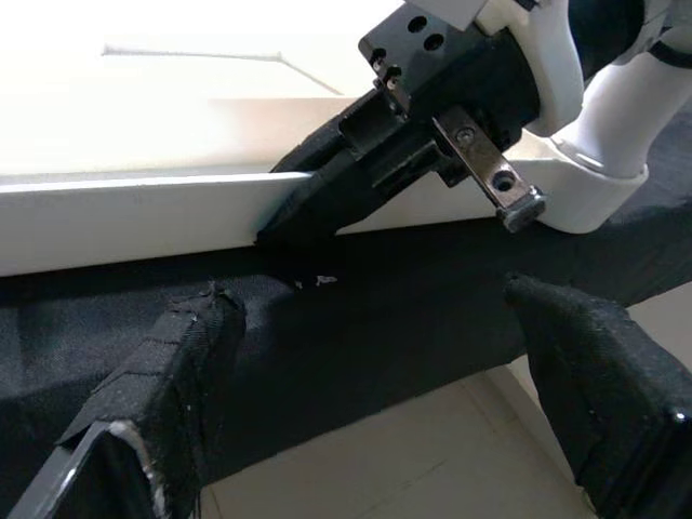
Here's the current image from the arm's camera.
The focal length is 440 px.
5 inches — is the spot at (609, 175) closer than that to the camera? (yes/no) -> no
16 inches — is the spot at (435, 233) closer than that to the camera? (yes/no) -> yes
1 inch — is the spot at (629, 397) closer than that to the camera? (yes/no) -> no
